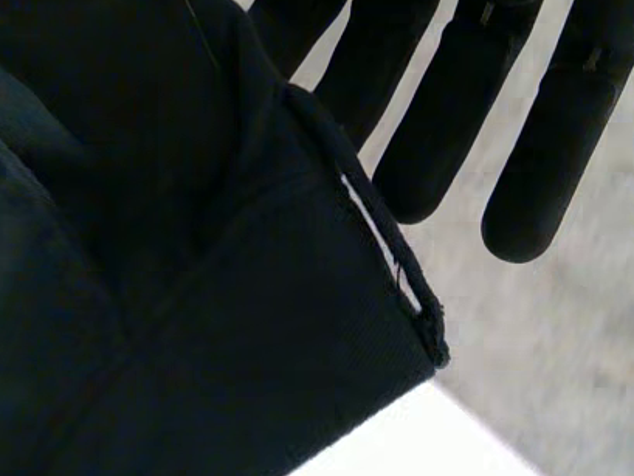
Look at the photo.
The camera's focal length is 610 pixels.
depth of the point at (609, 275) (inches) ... 20.3
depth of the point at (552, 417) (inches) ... 21.8
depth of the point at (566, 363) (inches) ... 21.4
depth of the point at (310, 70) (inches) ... 24.0
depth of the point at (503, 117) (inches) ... 21.2
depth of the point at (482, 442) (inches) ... 22.7
